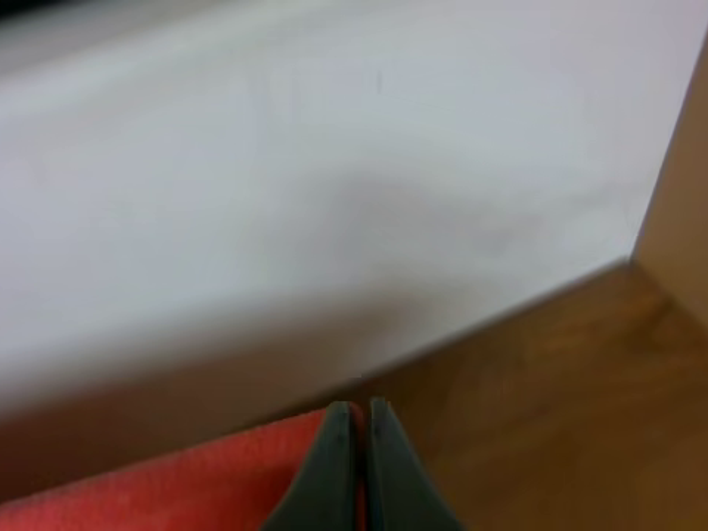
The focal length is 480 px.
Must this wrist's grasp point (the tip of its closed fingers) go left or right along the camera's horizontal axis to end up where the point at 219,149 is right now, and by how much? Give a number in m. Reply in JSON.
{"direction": "left", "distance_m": 0.081}

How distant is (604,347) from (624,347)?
19 mm

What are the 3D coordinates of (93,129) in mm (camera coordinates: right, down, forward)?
(-140, -73, 256)

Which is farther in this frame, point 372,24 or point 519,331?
point 519,331

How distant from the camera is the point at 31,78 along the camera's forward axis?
23.8cm

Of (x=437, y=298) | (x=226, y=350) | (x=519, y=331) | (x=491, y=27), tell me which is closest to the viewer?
(x=491, y=27)

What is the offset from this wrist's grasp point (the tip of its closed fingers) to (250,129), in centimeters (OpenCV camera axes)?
(-6.2, -11.6, 19.0)

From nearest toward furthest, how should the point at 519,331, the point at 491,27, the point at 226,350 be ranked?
the point at 491,27 < the point at 226,350 < the point at 519,331

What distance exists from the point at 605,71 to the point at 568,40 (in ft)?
0.157

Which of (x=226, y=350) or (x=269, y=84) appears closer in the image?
(x=269, y=84)

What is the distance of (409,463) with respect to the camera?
0.068 meters

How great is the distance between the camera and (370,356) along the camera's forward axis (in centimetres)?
48.2

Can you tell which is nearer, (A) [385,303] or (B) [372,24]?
(B) [372,24]

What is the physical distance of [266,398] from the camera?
1.531 feet

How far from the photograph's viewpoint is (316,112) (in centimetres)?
29.2

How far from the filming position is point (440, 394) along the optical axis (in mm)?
470

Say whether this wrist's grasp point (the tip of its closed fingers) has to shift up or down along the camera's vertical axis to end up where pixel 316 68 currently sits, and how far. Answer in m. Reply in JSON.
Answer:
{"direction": "up", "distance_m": 0.148}

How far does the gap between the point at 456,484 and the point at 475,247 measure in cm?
20.7

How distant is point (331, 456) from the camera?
70 mm

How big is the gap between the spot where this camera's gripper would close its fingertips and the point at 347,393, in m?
0.407

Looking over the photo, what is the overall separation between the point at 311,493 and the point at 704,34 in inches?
17.09

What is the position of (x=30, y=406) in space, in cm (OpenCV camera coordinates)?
(-24.8, 10.8, 36.6)

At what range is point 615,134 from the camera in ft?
1.269

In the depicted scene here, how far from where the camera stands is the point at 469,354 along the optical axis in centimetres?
49.3

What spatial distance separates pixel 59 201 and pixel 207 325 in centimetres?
14.2

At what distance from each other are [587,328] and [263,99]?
0.395 m

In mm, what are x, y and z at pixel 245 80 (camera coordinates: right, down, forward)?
(-60, -103, 266)
